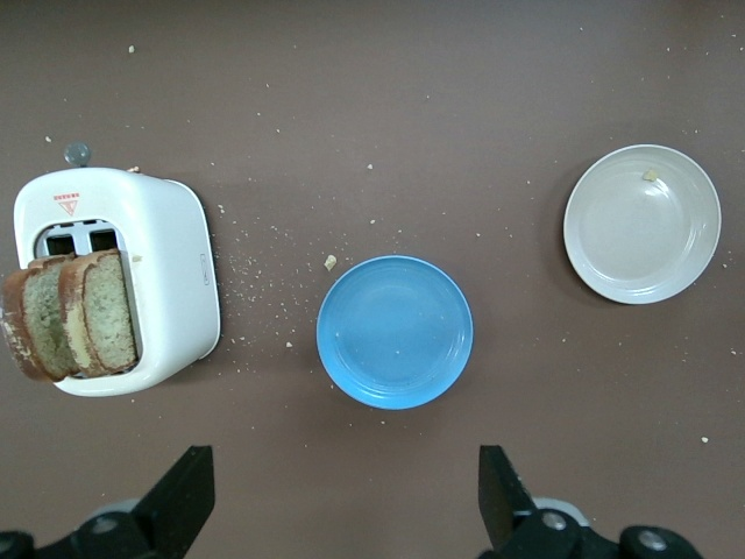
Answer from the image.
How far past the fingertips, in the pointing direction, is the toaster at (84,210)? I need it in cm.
roughly 26.4 cm

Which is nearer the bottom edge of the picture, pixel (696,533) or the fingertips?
pixel (696,533)

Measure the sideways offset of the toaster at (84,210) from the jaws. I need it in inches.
10.4 in left

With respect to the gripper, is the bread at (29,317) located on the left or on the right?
left

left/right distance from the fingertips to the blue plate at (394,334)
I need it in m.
0.033 m right

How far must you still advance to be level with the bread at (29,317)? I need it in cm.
roughly 20.3 cm

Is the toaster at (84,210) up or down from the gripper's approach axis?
up

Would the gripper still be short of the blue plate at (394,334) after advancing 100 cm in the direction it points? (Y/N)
N

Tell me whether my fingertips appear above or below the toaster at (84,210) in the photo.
below

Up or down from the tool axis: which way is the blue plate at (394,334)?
down

